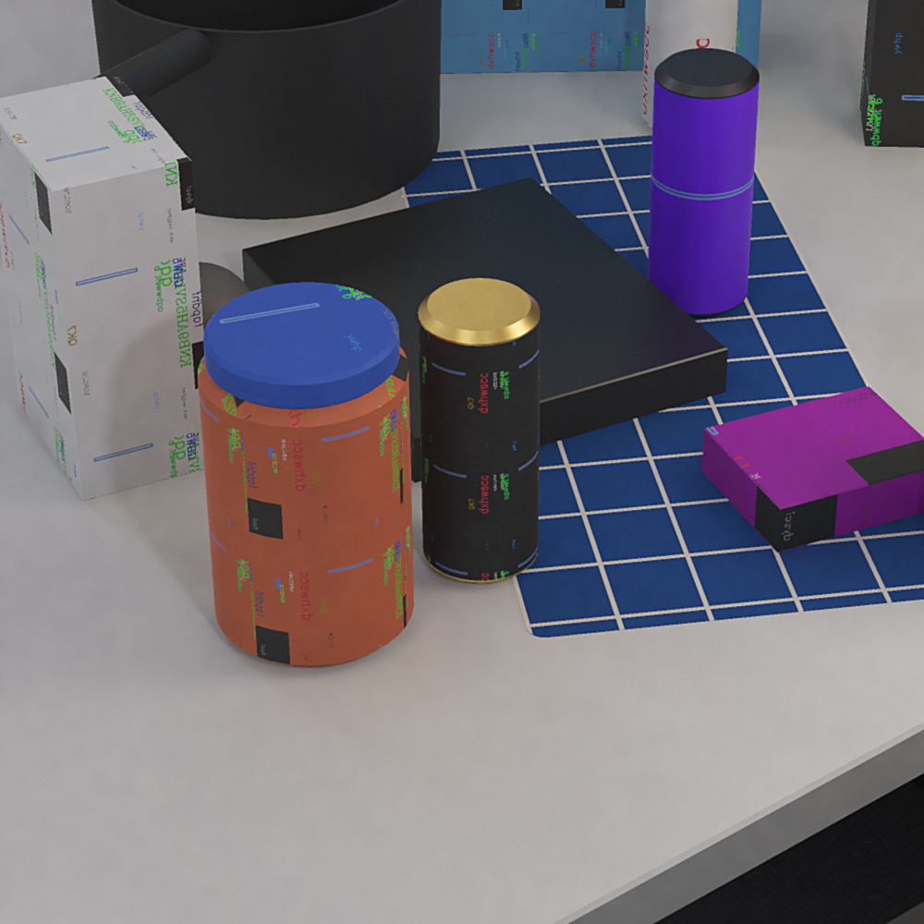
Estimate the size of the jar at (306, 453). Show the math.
Actual size ~ 16.6 cm
Opposite edges: (298, 282), (318, 666)
Size in pixels = sqrt((318 - 298)**2 + (666 - 282)**2) = 385 px
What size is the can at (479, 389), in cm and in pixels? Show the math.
Actual size ~ 14.0 cm
Opposite edges: (479, 278), (479, 583)
Size in pixels = 583 - 278 = 305 px
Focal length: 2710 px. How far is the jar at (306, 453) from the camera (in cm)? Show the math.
Depth = focal length * actual size / size in pixels = 2710 * 16.6 / 385 = 116.8 cm
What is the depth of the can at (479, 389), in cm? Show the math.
Depth = focal length * actual size / size in pixels = 2710 * 14.0 / 305 = 124.4 cm
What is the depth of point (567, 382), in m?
1.32
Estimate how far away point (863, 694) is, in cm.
116.1
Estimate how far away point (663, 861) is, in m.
1.07
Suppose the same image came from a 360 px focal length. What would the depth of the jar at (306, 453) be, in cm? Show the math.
Depth = focal length * actual size / size in pixels = 360 * 16.6 / 385 = 15.5 cm
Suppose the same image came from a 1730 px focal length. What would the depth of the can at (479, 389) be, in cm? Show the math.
Depth = focal length * actual size / size in pixels = 1730 * 14.0 / 305 = 79.4 cm
